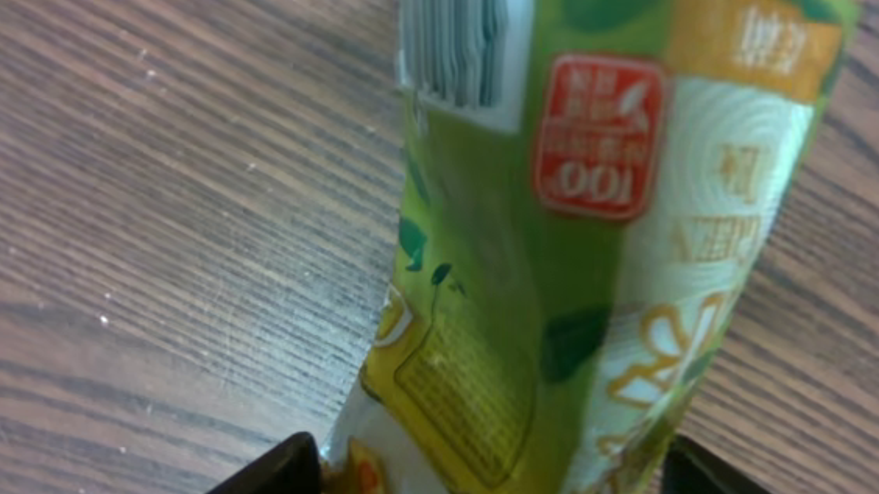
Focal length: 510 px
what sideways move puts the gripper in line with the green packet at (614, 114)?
right: 0.5 inches
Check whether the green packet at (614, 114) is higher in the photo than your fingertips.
yes
